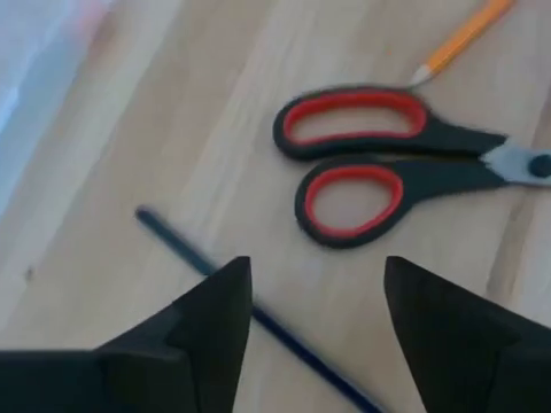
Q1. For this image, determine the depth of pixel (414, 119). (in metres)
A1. Maybe 0.165 metres.

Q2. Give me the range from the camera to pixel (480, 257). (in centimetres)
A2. It's roughly 15.5 centimetres from the lens.

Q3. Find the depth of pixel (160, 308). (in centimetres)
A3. Roughly 16.1 centimetres.

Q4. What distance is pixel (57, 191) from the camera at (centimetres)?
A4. Looks like 17.7 centimetres.

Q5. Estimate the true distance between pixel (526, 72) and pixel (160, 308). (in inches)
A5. I'd say 7.9 inches.

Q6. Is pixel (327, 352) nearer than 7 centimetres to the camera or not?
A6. Nope

